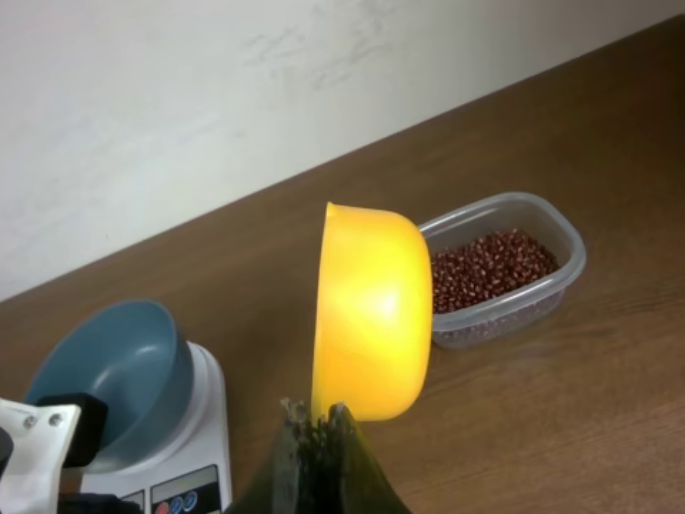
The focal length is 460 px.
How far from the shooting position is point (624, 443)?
34.5 centimetres

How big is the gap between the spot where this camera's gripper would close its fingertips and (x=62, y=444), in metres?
0.248

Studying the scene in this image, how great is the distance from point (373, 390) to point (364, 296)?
0.023m

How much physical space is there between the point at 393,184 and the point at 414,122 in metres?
0.139

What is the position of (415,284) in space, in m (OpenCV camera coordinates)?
(0.018, 0.007, 0.113)

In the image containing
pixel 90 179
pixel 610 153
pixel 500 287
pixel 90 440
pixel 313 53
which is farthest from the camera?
pixel 90 179

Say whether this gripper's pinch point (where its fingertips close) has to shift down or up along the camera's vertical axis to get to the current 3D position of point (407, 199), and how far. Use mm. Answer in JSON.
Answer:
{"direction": "up", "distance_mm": 109}

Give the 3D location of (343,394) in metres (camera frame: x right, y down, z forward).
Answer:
(0.000, 0.033, 0.110)

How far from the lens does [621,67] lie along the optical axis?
64.3cm

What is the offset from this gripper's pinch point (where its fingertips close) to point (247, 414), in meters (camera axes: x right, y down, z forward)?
(-0.091, 0.123, 0.365)

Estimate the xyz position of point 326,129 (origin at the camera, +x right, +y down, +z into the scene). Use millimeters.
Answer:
(-25, -188, 682)

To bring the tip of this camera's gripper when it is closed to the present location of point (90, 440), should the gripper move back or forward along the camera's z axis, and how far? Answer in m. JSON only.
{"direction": "forward", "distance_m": 0.193}

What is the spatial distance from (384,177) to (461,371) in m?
0.315

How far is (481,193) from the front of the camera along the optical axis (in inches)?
22.21

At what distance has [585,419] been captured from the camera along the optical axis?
36.3 centimetres

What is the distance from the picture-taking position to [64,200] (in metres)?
0.665

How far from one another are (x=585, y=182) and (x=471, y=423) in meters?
0.310

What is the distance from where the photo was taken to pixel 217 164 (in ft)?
2.232

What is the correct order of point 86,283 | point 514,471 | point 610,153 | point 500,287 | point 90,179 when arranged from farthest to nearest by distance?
point 86,283 → point 90,179 → point 610,153 → point 500,287 → point 514,471

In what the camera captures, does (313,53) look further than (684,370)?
Yes

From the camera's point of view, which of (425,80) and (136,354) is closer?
(136,354)

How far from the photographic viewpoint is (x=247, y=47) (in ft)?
1.915

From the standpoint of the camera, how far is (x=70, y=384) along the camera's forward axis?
0.464 metres

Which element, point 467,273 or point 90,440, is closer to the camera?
point 90,440

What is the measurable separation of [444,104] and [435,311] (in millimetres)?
398

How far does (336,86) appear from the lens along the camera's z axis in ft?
2.110

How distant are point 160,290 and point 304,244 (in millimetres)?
216
